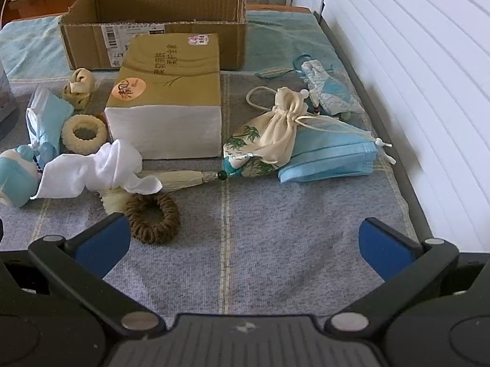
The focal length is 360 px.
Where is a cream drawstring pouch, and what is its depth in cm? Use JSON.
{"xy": [256, 150], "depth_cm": 26.8}
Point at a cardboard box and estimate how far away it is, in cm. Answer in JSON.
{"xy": [89, 45], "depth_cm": 38.5}
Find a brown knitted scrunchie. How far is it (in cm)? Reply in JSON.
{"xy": [148, 231], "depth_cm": 23.6}
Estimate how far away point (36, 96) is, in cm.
30.0
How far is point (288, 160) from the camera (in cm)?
27.4
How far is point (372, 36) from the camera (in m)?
0.40
